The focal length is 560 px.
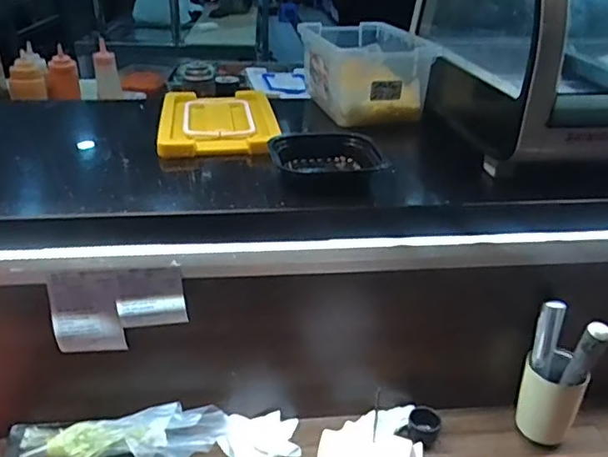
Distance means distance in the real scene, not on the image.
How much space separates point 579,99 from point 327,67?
0.412 metres

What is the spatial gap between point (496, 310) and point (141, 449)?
1.643ft

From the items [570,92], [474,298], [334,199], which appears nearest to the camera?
[334,199]

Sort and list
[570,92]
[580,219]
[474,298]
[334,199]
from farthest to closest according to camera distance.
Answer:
[570,92], [474,298], [580,219], [334,199]

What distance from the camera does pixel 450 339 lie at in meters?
0.835

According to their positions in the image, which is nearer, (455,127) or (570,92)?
(455,127)

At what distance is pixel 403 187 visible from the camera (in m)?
1.031

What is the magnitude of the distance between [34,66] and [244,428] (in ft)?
2.814

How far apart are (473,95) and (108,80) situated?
79.2 cm

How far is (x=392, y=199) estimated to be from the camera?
1073mm

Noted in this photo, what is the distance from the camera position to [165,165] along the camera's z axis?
74.2 centimetres

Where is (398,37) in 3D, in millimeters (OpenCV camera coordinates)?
(164, -330, 971)

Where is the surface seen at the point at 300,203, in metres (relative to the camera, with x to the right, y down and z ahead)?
(-0.004, -0.028, 0.616)

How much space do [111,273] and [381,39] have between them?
0.638 m

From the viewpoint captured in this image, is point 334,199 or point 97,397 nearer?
point 334,199

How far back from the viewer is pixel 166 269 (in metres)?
0.660

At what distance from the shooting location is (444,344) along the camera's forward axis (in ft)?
2.754

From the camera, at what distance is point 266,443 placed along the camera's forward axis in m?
0.754

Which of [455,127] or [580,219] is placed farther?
[455,127]

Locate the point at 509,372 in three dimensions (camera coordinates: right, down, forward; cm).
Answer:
(29.4, 20.5, 80.1)

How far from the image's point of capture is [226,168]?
72.8cm

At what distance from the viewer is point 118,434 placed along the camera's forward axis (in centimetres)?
70.5

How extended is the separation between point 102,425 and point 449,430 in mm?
461
